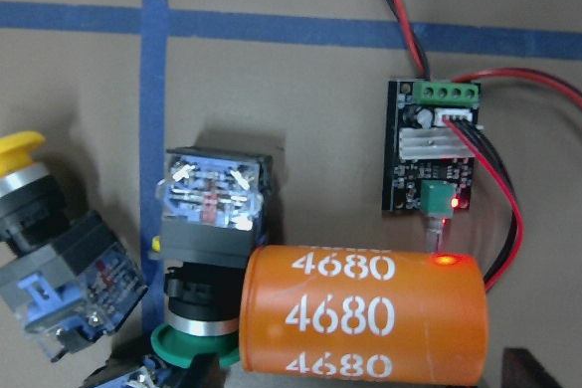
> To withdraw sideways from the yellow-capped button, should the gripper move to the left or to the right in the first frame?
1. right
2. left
1
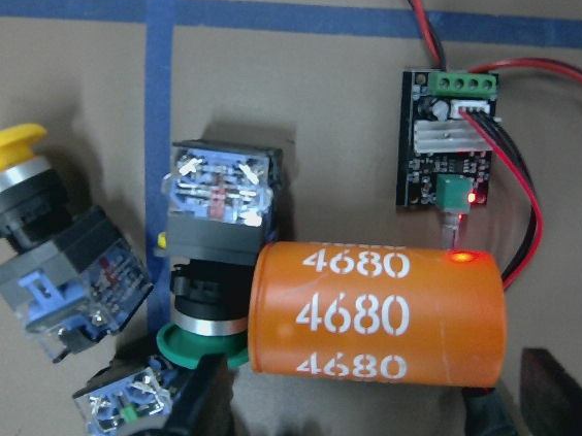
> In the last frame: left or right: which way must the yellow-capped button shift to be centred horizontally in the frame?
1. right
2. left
1
